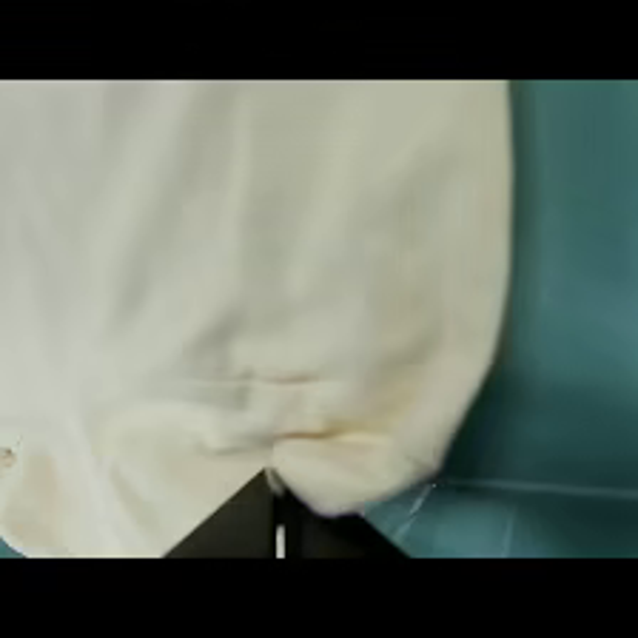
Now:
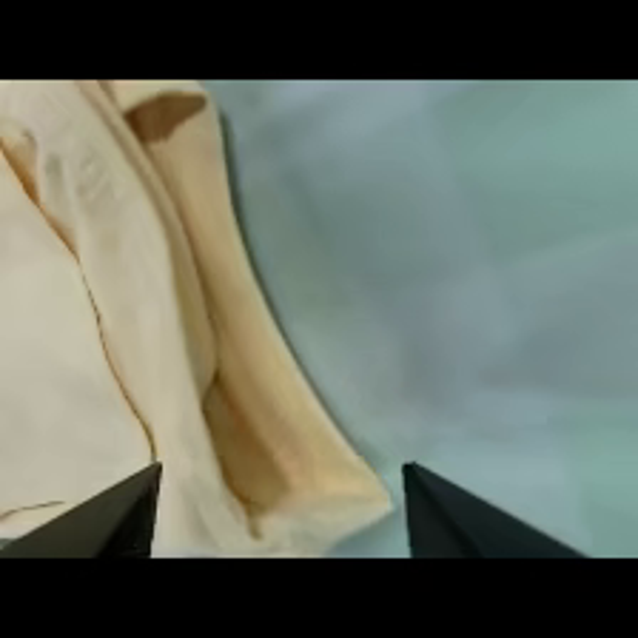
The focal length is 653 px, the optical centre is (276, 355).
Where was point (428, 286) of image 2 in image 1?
out of view
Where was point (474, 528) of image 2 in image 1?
on the gripper
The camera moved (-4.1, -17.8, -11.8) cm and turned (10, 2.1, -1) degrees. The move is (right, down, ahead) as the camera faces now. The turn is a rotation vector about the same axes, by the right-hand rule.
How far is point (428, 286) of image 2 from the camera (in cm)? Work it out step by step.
Match in image 1: out of view, so can't triangulate
Depth by eye ≈ 17.3 cm
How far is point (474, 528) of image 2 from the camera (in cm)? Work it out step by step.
Match in image 1: it moves with the camera, so can't triangulate
Depth by eye ≈ 14.9 cm
